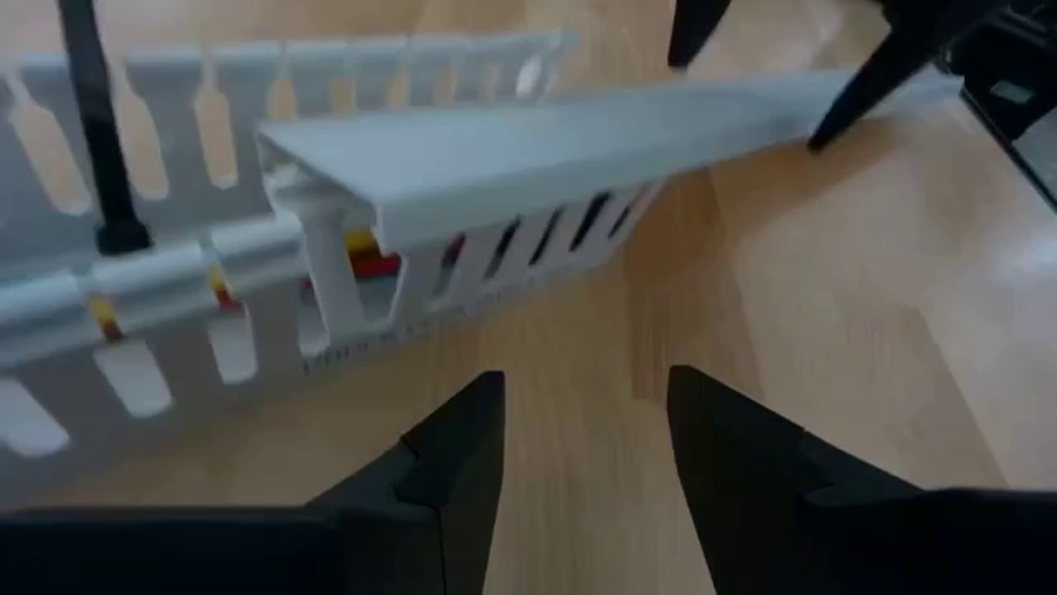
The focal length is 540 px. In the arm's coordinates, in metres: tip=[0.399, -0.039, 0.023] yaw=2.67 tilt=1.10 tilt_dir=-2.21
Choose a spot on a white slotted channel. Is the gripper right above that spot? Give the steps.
White slotted channel: pixel (197, 283)
Going straight down, the gripper lands at: (547, 443)
Offset right in the image ≈ -0.068 m
Offset up in the image ≈ -0.005 m (measured parallel to the ground, though from here the point appears above the landing spot)
Image right, in the arm's axes = (cos(yaw), sin(yaw)) = (cos(2.67), sin(2.67)) = (-0.891, 0.454)
Image up, in the arm's axes = (-sin(yaw), cos(yaw)) = (-0.454, -0.891)
Move = offset right × image right + offset up × image up = -0.068 × (-0.891, 0.454) + (-0.005) × (-0.454, -0.891) = (0.063, -0.026) m
New position = tip + move = (0.399, -0.039) + (0.063, -0.026) = (0.462, -0.065) m
Length of the move = √(0.063² + (-0.026)²) = 0.068 m
Lined up (within 0.02 m)? 0.068 ≥ 0.02, so no
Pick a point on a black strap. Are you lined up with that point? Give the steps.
Black strap: pixel (99, 149)
Going straight down, the gripper lands at: (547, 443)
Offset right in the image ≈ -0.092 m
Offset up in the image ≈ 0.020 m
Image right, in the arm's axes = (cos(yaw), sin(yaw)) = (cos(2.67), sin(2.67)) = (-0.891, 0.454)
Image up, in the arm's axes = (-sin(yaw), cos(yaw)) = (-0.454, -0.891)
Move = offset right × image right + offset up × image up = -0.092 × (-0.891, 0.454) + 0.020 × (-0.454, -0.891) = (0.073, -0.060) m
New position = tip + move = (0.399, -0.039) + (0.073, -0.060) = (0.472, -0.099) m
Length of the move = √(0.073² + (-0.060)²) = 0.094 m
Lined up (within 0.02 m)? 0.094 ≥ 0.02, so no
